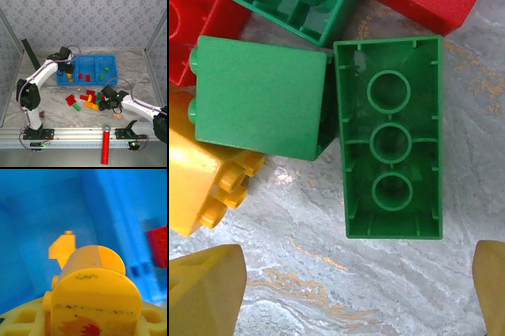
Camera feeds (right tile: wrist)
My fingers vs the long green brick located at <390, 139>: how far apart, left to right? Roughly is fine. Write numbers in words.
Right: eleven millimetres.
Sideways adjustment for the square green brick located at <259, 94>? Roughly is fine. Write numbers in words.
Left: twenty-nine millimetres.
Given the gripper's current pointing direction, how far ahead of the fingertips is the long green brick located at <390, 139>? Roughly is fine. Write numbers in words.
Thirty millimetres.
Please tell me if, in the camera image, the end effector must shift up or down to be aimed at the long green brick located at <390, 139>.
Up.
From the fingertips, how far forward (along the gripper axis) is the square green brick located at <259, 94>? Roughly is fine. Write numbers in words.
Twenty millimetres.
